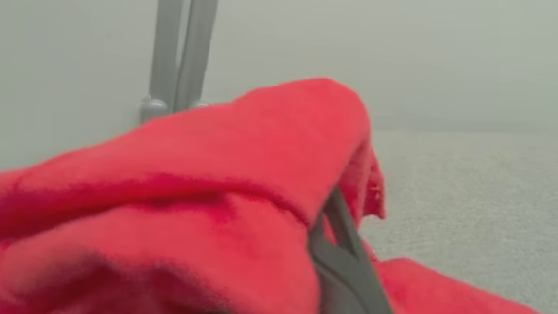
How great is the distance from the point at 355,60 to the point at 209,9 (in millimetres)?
267

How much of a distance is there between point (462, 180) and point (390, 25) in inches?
15.12

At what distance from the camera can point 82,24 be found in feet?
2.084

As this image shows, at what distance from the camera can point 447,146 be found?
1.833ft

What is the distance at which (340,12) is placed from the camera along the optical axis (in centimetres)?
75.0

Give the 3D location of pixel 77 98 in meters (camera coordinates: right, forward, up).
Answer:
(-0.288, 0.692, 0.083)

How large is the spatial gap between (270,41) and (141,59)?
0.638ft

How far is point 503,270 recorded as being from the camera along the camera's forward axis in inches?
15.14

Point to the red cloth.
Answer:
(89,281)

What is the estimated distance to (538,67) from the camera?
0.967 m

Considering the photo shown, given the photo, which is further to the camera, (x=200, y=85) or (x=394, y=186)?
(x=200, y=85)

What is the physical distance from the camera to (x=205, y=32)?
27.50 inches

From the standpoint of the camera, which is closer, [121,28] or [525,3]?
[121,28]

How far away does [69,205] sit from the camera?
3.27 inches

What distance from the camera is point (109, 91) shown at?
2.308ft

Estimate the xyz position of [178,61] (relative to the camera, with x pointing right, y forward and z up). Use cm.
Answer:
(-14.9, 71.6, 14.2)

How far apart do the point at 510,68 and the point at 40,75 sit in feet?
2.734

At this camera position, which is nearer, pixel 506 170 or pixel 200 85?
pixel 506 170
